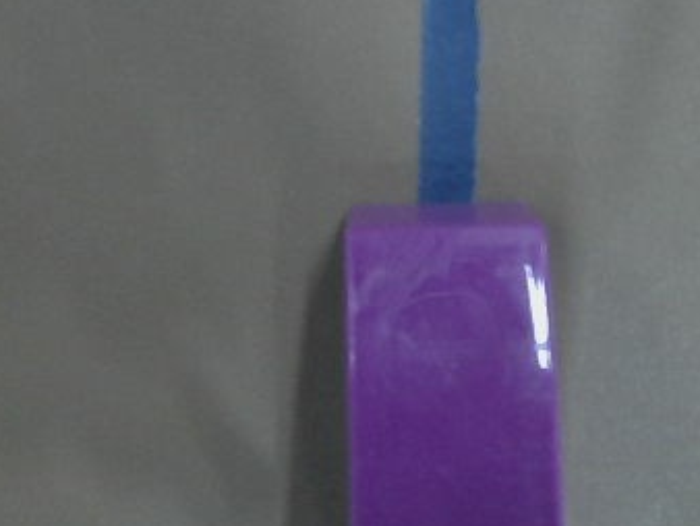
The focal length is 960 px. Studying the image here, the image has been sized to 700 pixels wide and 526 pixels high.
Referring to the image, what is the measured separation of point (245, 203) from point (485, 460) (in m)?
0.059

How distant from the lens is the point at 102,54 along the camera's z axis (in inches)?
6.32

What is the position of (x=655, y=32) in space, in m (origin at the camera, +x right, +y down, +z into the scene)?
(0.051, -0.039, 0.157)

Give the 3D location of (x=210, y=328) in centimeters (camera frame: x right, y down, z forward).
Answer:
(-2.4, 1.1, 17.1)

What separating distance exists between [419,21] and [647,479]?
91 mm

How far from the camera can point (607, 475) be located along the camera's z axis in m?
0.176

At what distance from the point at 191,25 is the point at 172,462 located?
77 mm

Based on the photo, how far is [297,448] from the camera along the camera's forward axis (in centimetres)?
17.6

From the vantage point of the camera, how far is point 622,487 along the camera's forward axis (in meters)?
0.176

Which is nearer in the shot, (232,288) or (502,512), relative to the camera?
(502,512)

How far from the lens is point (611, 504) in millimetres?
177

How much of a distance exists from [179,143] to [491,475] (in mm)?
74

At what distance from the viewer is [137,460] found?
0.178m

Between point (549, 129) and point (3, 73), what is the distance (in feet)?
0.304

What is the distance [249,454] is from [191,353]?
0.84 inches

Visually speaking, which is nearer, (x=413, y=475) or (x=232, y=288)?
(x=413, y=475)

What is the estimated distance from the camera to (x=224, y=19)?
0.158 metres

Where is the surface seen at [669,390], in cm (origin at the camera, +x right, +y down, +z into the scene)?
(5.7, 2.3, 17.2)

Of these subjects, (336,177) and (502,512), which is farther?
(336,177)

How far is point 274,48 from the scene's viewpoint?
0.523ft

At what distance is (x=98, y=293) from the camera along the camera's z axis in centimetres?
17.0
